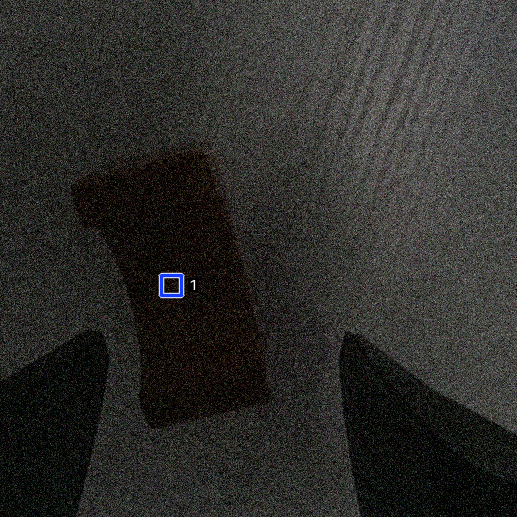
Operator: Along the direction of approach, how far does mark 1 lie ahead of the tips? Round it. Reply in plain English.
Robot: 1 cm ahead.
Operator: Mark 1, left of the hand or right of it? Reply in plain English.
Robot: The answer is left.
